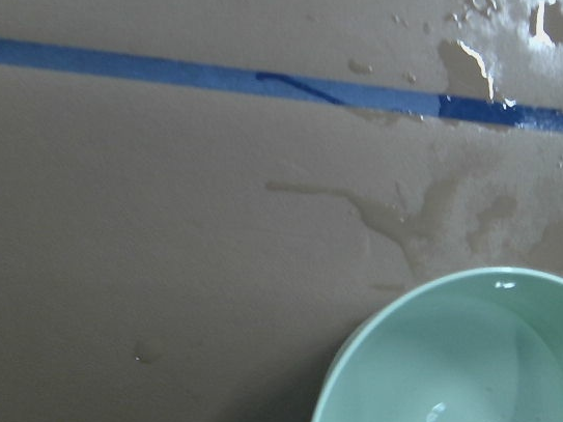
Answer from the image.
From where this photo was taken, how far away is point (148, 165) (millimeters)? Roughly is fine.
181 mm

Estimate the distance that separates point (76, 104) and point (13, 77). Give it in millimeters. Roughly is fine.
24 mm

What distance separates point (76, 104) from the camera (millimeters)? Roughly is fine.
181 mm

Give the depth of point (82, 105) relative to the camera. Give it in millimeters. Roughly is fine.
181 mm

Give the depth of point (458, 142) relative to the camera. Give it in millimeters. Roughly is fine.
194 mm

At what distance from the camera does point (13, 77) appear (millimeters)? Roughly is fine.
179 mm

